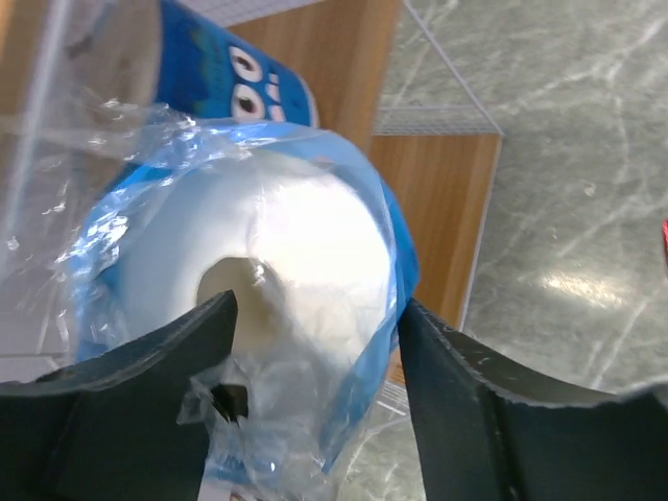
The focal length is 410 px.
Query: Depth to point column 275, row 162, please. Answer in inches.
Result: Somewhere near 5.7 in.
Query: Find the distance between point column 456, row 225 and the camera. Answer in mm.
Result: I'd estimate 448 mm.
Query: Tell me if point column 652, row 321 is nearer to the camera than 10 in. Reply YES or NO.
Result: NO.
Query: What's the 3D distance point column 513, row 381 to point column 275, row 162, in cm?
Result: 10.5 cm or so.
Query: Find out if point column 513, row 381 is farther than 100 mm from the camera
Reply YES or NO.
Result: NO.
